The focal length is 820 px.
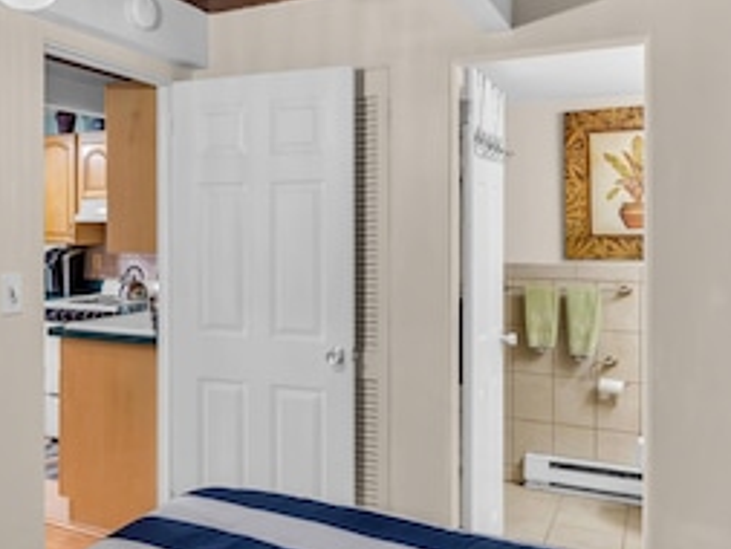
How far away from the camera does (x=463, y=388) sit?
121 inches

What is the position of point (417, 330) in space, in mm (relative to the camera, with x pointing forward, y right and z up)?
(3095, 168, -202)

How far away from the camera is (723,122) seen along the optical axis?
106 inches

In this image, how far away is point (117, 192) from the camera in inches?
140

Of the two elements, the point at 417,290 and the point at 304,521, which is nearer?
the point at 304,521

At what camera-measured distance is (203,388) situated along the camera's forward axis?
3.28m

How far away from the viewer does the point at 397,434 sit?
313 cm

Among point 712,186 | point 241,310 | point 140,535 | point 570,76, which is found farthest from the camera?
point 570,76

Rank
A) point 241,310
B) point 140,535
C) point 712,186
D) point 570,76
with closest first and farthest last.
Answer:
point 140,535
point 712,186
point 241,310
point 570,76

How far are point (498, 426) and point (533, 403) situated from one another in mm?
1197

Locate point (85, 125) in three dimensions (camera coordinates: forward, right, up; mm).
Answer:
(5107, -1836, 970)

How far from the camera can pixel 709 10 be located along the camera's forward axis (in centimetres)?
269

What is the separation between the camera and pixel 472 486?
3109mm

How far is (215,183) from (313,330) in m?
0.71

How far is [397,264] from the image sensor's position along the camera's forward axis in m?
3.11

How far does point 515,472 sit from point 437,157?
2.24m

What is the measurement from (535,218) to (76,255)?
3.01m

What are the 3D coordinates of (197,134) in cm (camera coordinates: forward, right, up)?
(324, -69, 57)

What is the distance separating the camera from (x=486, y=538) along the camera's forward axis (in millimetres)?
1907

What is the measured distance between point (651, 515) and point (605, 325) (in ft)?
6.06

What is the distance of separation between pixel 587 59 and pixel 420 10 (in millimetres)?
768

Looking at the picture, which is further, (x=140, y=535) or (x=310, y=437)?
(x=310, y=437)

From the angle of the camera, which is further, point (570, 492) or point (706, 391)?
point (570, 492)
